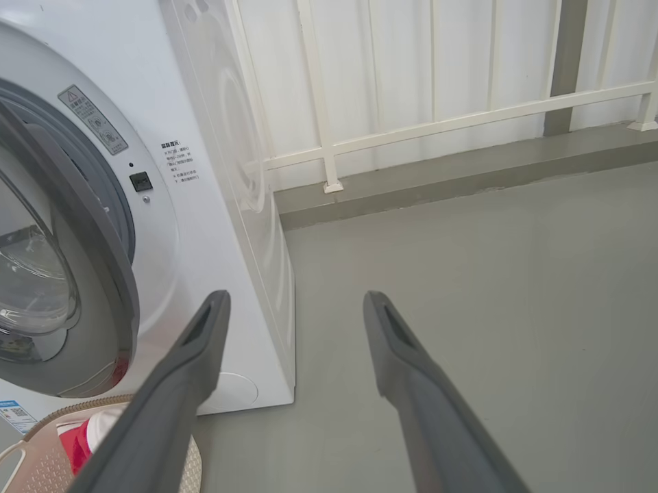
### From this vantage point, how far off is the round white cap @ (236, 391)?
51.0 cm.

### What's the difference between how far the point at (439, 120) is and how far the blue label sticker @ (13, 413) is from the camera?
58.1 cm.

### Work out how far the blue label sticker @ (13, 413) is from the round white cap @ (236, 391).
42.6 cm.

